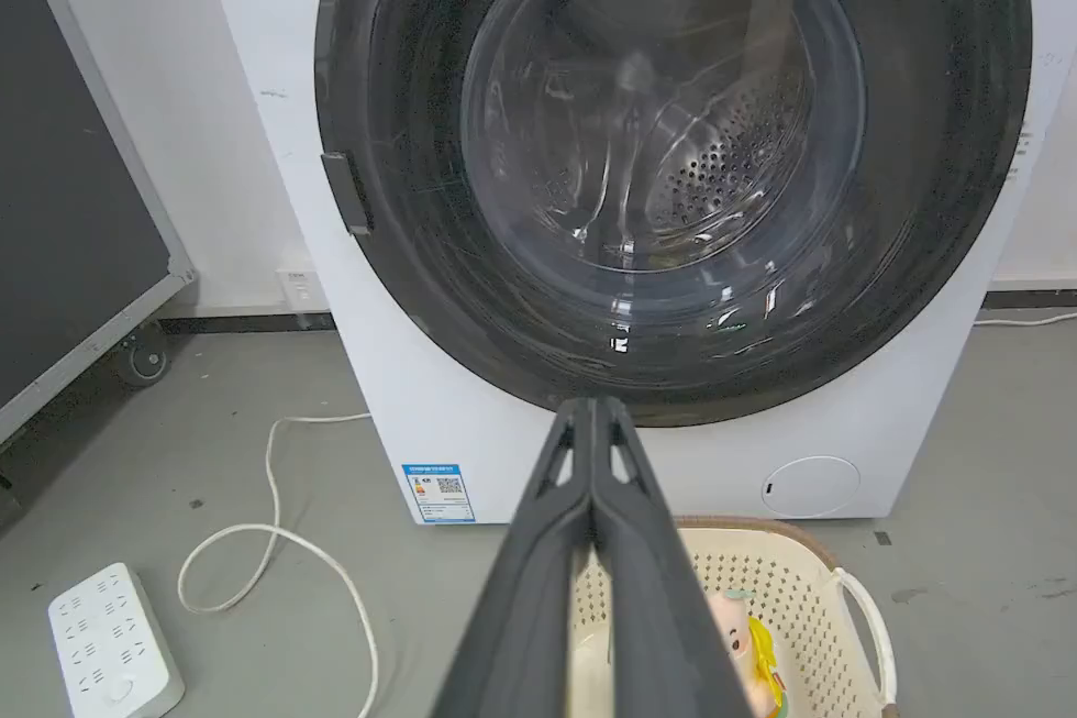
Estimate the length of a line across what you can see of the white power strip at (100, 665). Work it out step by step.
True span ≈ 10.5 cm
Endpoints: (65, 681), (163, 639)
Span in pixels = √((163 − 65)² + (681 − 639)²) = 107 px
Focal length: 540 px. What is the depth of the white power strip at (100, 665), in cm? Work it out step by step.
Distance from the camera = focal length × true span / span in pixels = 540 × 10.5 / 107 = 53.0 cm
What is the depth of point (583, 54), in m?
0.399
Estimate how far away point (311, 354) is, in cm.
108.0
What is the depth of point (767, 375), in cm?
47.2
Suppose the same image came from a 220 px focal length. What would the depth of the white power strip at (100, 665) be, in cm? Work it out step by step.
Distance from the camera = focal length × true span / span in pixels = 220 × 10.5 / 107 = 21.6 cm
